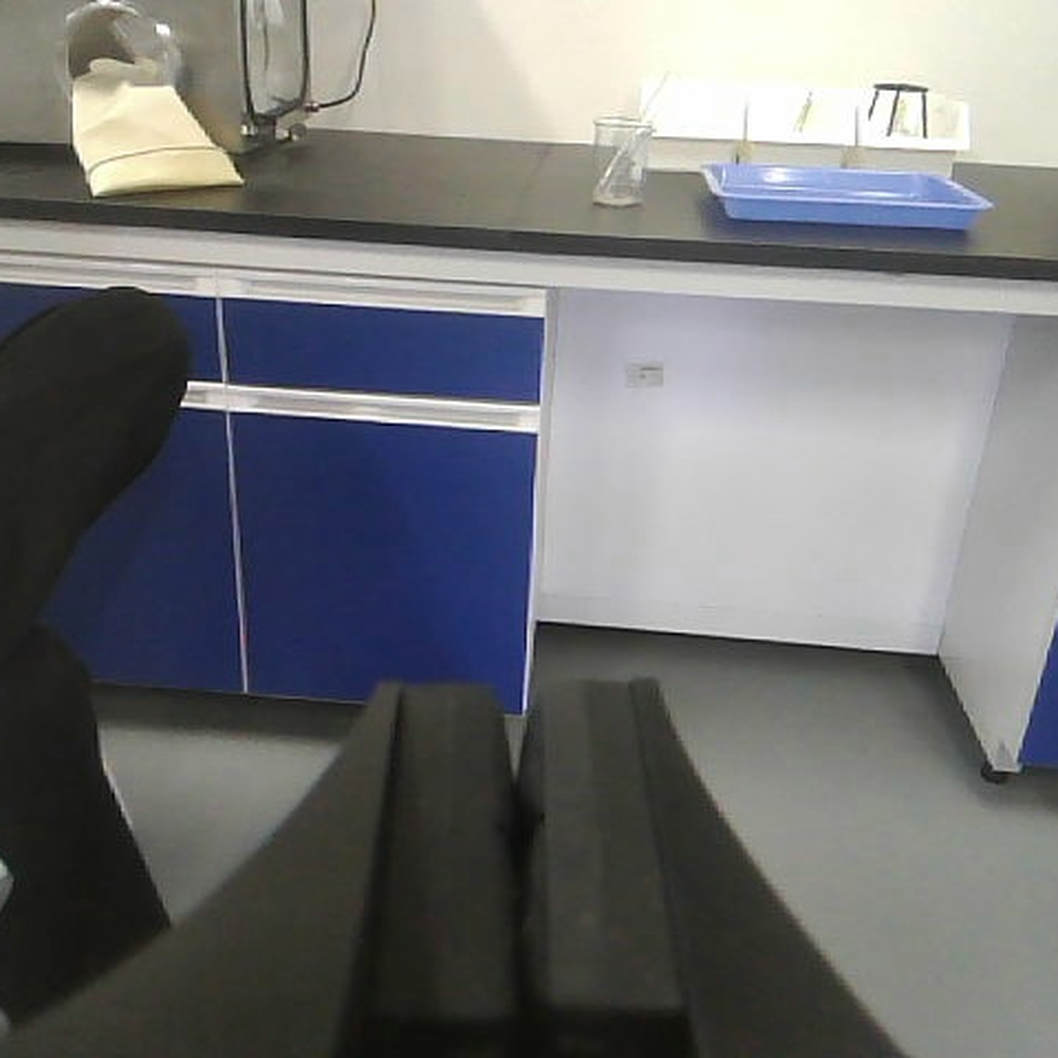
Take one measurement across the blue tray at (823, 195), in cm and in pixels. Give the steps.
Actual size ≈ 31.6 cm
Opposite edges: (712, 190), (991, 204)
Size in the image = √((991 - 712)² + (204 - 190)²) = 279 px
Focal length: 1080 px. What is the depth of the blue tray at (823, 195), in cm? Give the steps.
Distance = focal length · actual size / size in the image = 1080 · 31.6 / 279 = 122.3 cm
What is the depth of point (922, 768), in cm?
152.5
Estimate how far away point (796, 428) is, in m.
1.63
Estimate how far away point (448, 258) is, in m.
1.21
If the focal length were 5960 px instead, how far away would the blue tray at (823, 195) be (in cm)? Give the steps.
Distance = focal length · actual size / size in the image = 5960 · 31.6 / 279 = 675.0 cm
